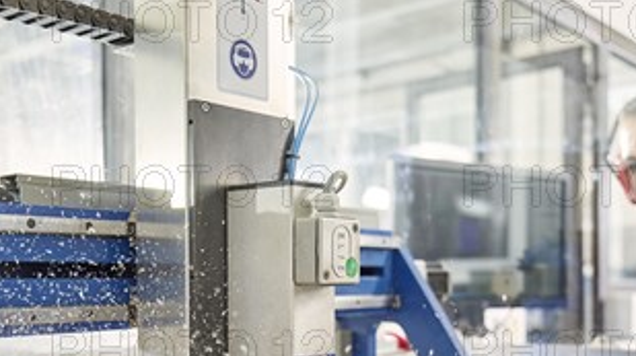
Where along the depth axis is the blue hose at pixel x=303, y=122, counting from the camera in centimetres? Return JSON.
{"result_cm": 123}
